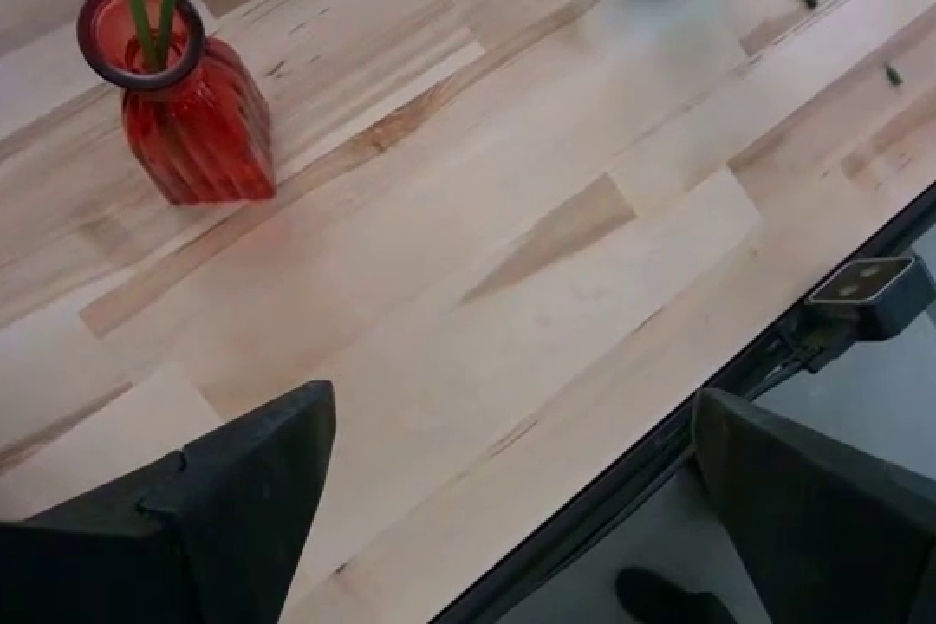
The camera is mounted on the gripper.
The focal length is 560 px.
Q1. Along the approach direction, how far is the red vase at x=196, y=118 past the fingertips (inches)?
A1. 5.0 inches forward.

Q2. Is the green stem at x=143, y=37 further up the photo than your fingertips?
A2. Yes.

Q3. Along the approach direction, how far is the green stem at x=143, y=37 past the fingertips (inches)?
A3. 3.9 inches forward.

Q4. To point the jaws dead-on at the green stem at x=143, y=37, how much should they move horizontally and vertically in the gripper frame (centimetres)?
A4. Move 11.5 centimetres to the left and 7.8 centimetres up.

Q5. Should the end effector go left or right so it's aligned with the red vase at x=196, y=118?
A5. I'd say left.

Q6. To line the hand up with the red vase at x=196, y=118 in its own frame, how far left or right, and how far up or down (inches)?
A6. To center the red vase at x=196, y=118 on the tool axis, the gripper moves 4.5 inches to the left and 2.1 inches up.

